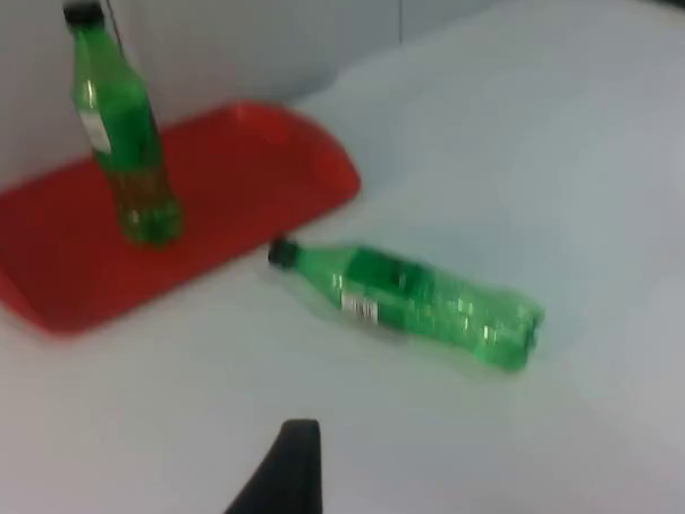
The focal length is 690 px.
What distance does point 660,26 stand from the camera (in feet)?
3.357

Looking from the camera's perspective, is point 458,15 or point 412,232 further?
point 458,15

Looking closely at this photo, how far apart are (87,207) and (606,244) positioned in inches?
20.59

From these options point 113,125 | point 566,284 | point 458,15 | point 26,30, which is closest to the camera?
point 113,125

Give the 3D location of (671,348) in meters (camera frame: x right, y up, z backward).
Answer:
(0.264, -0.074, -0.563)

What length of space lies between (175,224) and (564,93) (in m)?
0.517

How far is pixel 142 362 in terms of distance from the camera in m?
0.573

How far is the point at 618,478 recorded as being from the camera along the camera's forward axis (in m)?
0.478

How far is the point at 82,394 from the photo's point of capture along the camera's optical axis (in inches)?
21.66

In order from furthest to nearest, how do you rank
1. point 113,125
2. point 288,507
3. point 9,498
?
point 113,125 → point 9,498 → point 288,507

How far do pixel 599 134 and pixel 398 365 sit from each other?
1.386 ft

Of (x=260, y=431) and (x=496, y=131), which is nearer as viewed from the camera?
(x=260, y=431)

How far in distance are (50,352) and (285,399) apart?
20.8cm

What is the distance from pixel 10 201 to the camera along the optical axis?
735 millimetres

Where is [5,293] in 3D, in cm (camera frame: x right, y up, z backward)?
(-28.9, -3.1, -60.0)

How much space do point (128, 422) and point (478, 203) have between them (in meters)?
0.401

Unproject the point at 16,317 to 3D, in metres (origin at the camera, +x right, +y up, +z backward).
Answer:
(-0.289, -0.053, -0.620)

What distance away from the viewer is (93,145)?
2.004 feet

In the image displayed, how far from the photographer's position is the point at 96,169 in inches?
30.74

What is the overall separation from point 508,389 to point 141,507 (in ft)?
0.924

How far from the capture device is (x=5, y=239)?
69.4 cm

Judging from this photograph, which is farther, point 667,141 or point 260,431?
point 667,141

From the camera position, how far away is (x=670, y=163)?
0.760m
